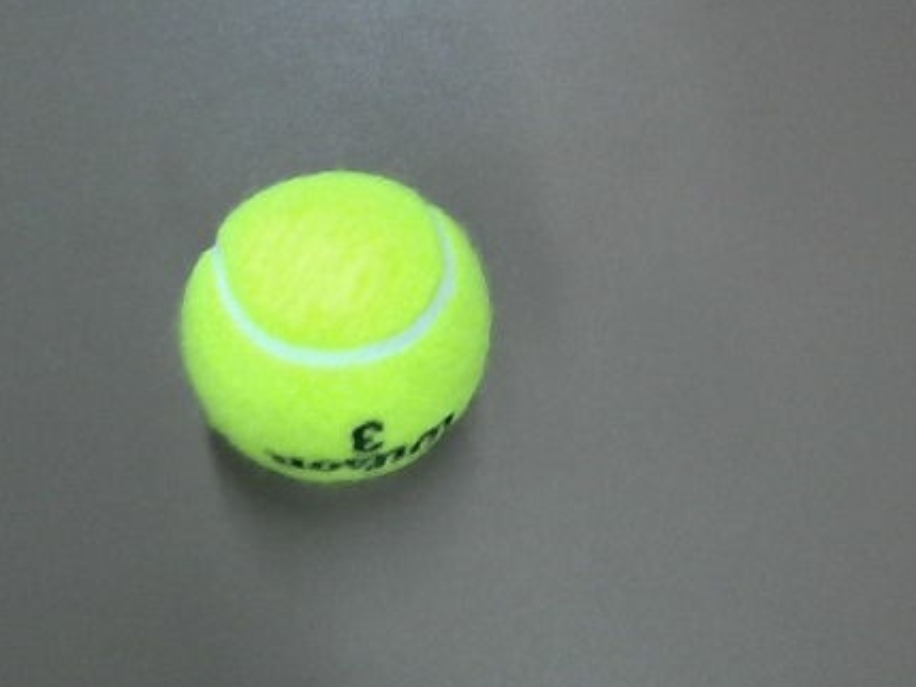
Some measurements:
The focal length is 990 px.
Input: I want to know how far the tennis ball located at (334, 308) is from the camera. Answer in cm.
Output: 19.5 cm
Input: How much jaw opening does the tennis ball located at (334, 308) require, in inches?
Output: 2.4 in
